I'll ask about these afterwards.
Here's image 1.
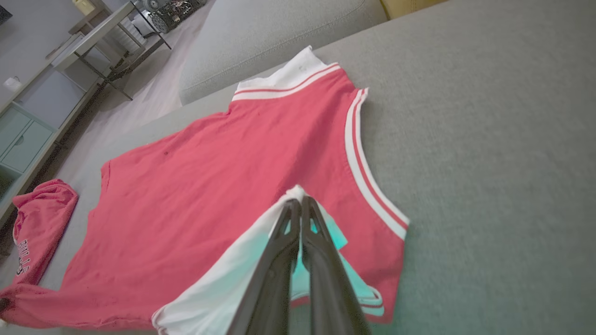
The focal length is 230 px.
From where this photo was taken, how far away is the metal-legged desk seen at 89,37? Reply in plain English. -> Estimated at 1.579 metres.
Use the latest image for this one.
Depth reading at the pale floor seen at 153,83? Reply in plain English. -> It's roughly 1.839 metres from the lens.
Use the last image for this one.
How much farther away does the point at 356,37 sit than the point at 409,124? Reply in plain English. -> Estimated 0.123 metres.
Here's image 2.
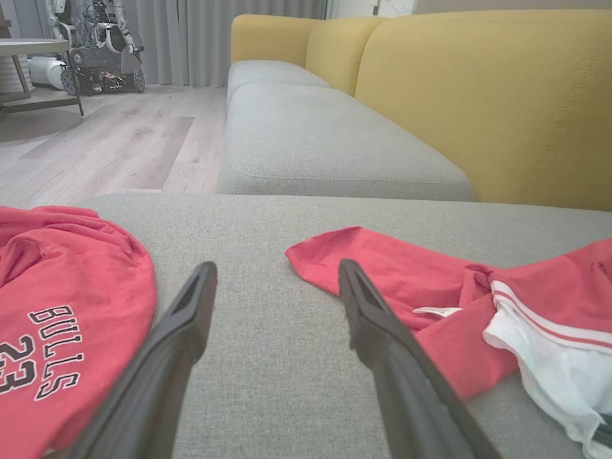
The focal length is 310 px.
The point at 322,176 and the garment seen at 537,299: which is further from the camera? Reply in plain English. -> The point at 322,176 is further.
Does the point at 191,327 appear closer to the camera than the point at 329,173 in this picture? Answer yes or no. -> yes
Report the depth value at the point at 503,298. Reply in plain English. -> The camera is 0.257 metres from the point at 503,298.
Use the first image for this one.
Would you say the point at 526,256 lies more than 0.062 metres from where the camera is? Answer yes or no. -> yes
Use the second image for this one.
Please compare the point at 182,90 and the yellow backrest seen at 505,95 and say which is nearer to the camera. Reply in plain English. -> The yellow backrest seen at 505,95 is in front.
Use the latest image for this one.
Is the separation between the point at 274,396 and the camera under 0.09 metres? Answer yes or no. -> no
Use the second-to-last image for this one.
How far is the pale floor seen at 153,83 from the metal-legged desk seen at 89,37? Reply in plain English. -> Best guess: 0.499 metres.
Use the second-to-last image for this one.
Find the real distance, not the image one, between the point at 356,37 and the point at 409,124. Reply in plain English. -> I get 0.203 metres.
